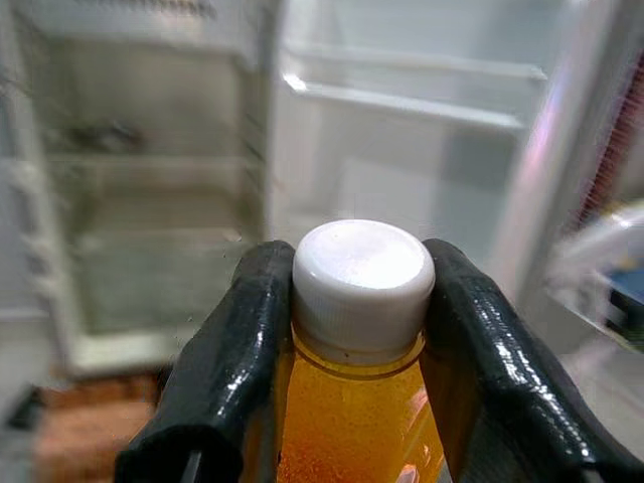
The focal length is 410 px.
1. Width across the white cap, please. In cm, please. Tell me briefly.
The white cap has a width of 2.6 cm.
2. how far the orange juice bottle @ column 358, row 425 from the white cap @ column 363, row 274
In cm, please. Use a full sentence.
A string stretched from the orange juice bottle @ column 358, row 425 to the white cap @ column 363, row 274 would measure 3.6 cm.
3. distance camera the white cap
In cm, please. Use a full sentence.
The estimated depth of the white cap from the camera is 7.6 cm.
